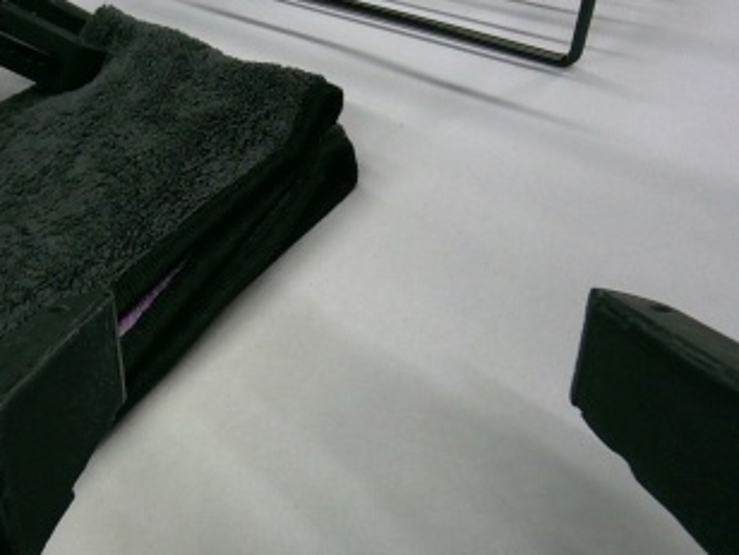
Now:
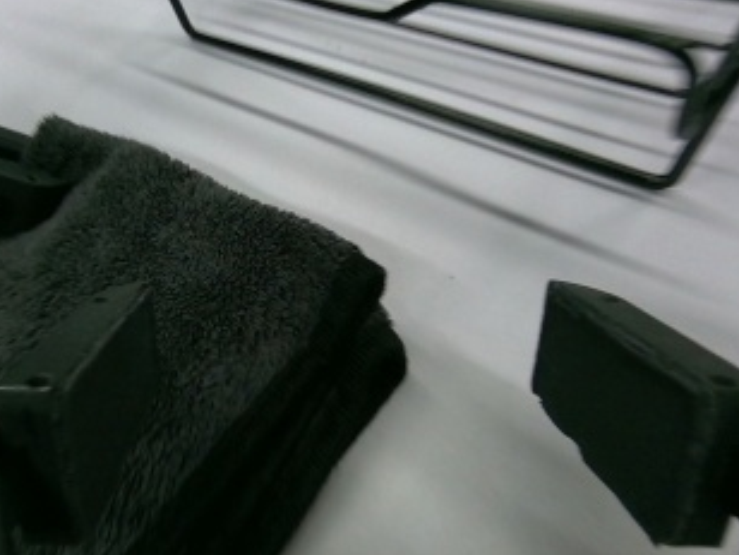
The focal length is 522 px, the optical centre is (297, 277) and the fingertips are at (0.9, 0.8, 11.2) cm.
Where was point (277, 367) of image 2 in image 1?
[257, 161]
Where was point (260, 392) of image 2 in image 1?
[243, 175]
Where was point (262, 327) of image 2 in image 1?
[250, 137]
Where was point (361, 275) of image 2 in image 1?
[323, 90]
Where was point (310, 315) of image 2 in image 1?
[286, 129]
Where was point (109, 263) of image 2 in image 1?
[137, 102]
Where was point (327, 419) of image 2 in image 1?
[293, 200]
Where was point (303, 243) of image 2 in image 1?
[285, 77]
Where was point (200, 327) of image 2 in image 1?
[203, 135]
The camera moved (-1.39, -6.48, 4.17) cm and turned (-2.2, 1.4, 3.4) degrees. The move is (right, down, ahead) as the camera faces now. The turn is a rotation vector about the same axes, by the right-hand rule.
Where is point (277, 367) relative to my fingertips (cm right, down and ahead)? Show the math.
In image 1: (257, 161)
Lens distortion: small
With the camera's turn undone = (257, 161) rotated by (2.2, -1.4, -3.4) degrees = (236, 142)
Parallax in y = 142 − 367 = -225 px
Pixels from centre = 142 − 277 = -135 px
Depth = (focal length × move down − pixels from centre × move ahead) / parallax = (522 × (-6.48) − (-135) × 4.17) / (-225) = (-3382.56 − (-562.95)) / (-225) = -2819.61 / (-225) = 12.5 cm
Right of the camera = (x − centre x) × depth / focal length = (277 − 297) × 12.5 / 522 = -0.5 cm
Down from the camera = (y − centre y) × depth / focal length = (367 − 277) × 12.5 / 522 = 2.2 cm
Offset = (right, down, depth) − fingertips = (-0.5, 2.2, 12.5) − (0.9, 0.8, 11.2) = (-1.4, 1.4, 1.3) cm
Would the fingertips close on that exact spot? maybe
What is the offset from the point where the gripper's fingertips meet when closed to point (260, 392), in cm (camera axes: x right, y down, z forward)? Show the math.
In image 1: (243, 175)
Lens distortion: small
With the camera's turn undone = (243, 175) rotated by (2.2, -1.4, -3.4) degrees = (223, 158)
Parallax in y = 158 − 392 = -234 px
Pixels from centre = 158 − 277 = -119 px
Depth = (focal length × move down − pixels from centre × move ahead) / parallax = (522 × (-6.48) − (-119) × 4.17) / (-234) = (-3382.56 − (-496.23)) / (-234) = -2886.33 / (-234) = 12.3 cm
Right of the camera = (x − centre x) × depth / focal length = (260 − 297) × 12.3 / 522 = -0.9 cm
Down from the camera = (y − centre y) × depth / focal length = (392 − 277) × 12.3 / 522 = 2.7 cm
Offset = (right, down, depth) − fingertips = (-0.9, 2.7, 12.3) − (0.9, 0.8, 11.2) = (-1.8, 1.9, 1.1) cm
Would the fingertips close on that exact spot? no
